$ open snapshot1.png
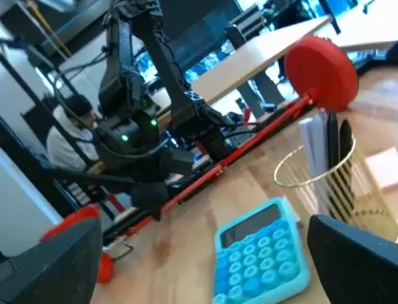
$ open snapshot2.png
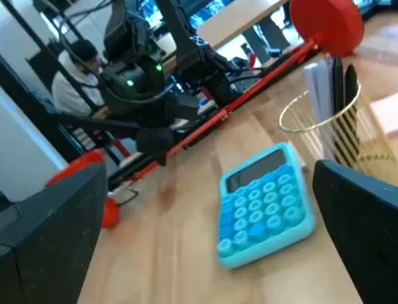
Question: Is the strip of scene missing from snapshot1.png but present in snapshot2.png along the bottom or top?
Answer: Bottom

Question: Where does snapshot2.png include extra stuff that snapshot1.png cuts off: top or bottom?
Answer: Bottom

